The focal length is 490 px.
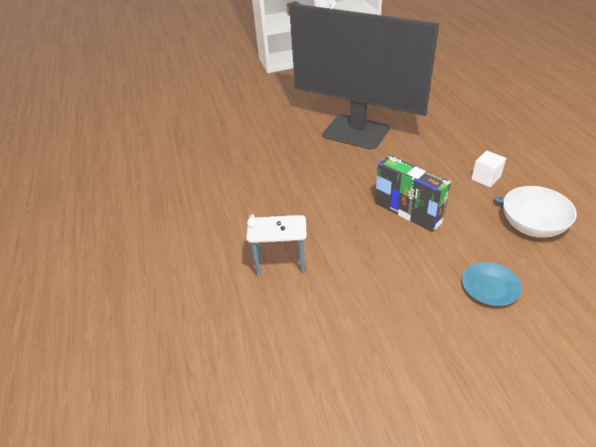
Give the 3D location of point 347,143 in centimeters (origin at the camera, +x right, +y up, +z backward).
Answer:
(18.1, 29.6, -182.8)

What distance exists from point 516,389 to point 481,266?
350 millimetres

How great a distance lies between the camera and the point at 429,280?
1350 millimetres

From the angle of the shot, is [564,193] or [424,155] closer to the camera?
[564,193]

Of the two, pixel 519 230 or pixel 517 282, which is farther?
pixel 519 230

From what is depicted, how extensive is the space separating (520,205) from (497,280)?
1.017ft

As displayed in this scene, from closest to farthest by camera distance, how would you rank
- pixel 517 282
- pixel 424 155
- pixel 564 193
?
pixel 517 282 < pixel 564 193 < pixel 424 155

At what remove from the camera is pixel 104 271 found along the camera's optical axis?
1.441 m

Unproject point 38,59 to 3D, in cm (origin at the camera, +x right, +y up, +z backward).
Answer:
(-134.9, 85.0, -254.0)

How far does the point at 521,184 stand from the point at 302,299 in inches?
32.80

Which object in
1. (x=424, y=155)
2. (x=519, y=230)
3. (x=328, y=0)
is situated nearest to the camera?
(x=519, y=230)

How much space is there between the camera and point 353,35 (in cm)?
163.1

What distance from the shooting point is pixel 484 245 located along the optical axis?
4.698 feet

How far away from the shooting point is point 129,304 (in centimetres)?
134.8

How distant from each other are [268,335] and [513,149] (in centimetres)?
110.7

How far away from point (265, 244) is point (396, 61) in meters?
0.734

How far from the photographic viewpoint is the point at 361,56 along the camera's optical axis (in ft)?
5.461

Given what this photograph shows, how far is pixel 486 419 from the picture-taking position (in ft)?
3.513

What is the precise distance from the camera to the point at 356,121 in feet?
6.089

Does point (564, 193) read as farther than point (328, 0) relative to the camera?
No

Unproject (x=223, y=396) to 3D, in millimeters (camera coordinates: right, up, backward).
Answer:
(-173, -400, -1138)

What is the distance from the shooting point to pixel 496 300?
1285 mm

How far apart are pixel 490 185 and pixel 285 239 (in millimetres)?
744
